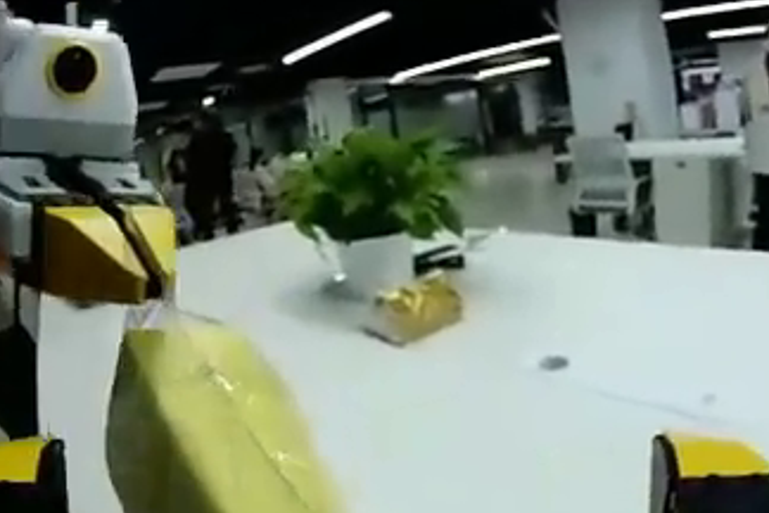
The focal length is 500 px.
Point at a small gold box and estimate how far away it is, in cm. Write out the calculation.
Location: (416, 309)
Edges: (368, 330), (458, 293)
Size in pixels = √((458 − 368)² + (330 − 293)²) = 97 px
True size ≈ 16.1 cm
Distance = focal length × true size ÷ size in pixels = 500 × 16.1 ÷ 97 = 83.0 cm
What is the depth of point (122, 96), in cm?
23.1
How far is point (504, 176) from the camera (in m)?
5.367
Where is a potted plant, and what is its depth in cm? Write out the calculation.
Location: (376, 191)
Edges: (334, 240), (441, 143)
Size in pixels = √((441 − 334)² + (240 − 143)²) = 144 px
True size ≈ 28.4 cm
Distance = focal length × true size ÷ size in pixels = 500 × 28.4 ÷ 144 = 98.6 cm
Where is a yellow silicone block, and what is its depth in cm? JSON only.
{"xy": [221, 480], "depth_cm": 10.4}
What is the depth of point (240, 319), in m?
1.016
